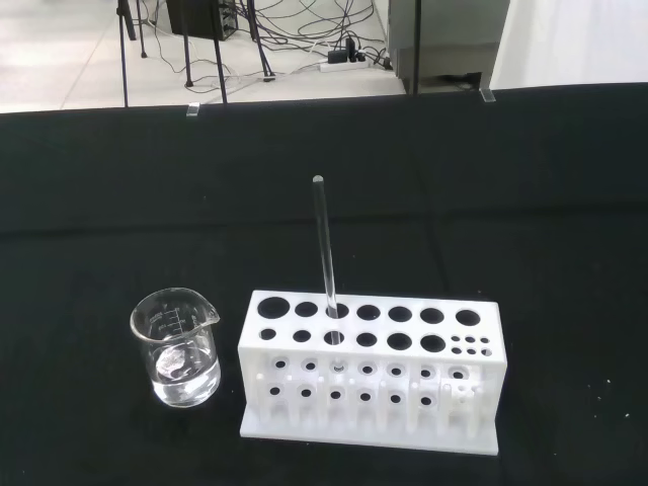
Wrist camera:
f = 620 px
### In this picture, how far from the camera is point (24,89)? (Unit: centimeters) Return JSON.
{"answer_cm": 266.2}

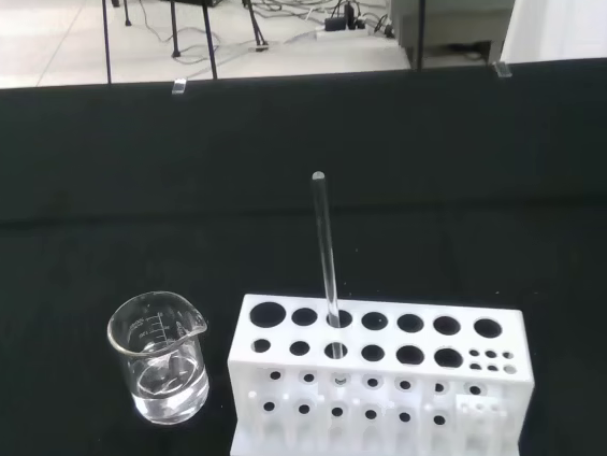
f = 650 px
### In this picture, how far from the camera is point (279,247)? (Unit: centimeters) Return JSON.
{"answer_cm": 72.2}

